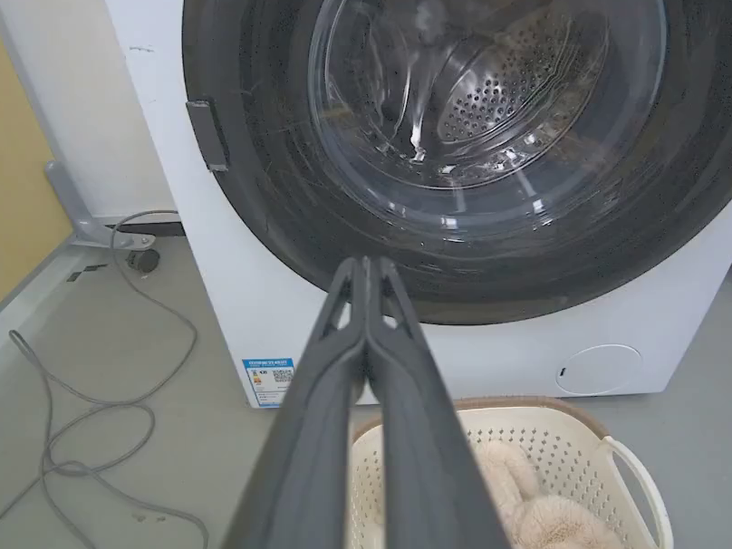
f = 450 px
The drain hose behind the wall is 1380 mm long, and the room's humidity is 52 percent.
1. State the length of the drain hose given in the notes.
The drain hose is 1380 mm long.
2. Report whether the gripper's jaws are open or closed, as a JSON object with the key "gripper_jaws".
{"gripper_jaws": "closed"}
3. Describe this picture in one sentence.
A gripper points towards a white front-loading washing machine, with a cream basket holding fluffy items on the grey floor in front of it and a loose cable to the left.
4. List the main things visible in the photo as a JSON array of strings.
["washing machine", "basket", "fluffy items", "cable", "blue and white label", "yellow panel", "floor"]
5. Distance from camera: which is greater, the spot at pixel (x=599, y=329) or the steel drum seen at (x=498, y=93)? Answer in JSON.
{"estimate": "spot at pixel (x=599, y=329)"}
6. Checking: how far is the spot at pixel (x=115, y=177) from my camera right now (cm)? Answer in JSON.
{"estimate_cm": 102.1}
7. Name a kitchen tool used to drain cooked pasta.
A colander
8. the depth at the spot at pixel (x=88, y=128) (cm)? Answer in JSON.
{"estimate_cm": 94.4}
